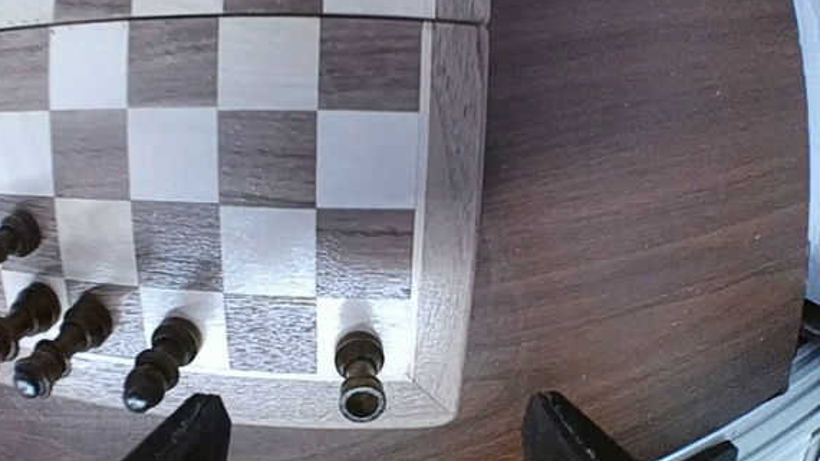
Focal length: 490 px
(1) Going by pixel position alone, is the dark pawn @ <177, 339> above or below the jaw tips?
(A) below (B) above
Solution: (B)
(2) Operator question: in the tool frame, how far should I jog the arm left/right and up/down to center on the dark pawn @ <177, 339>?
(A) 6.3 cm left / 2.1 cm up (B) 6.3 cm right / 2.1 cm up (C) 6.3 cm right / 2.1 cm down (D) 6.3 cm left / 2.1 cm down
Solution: (D)
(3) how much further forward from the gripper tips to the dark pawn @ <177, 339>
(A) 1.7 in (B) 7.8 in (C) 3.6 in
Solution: (A)
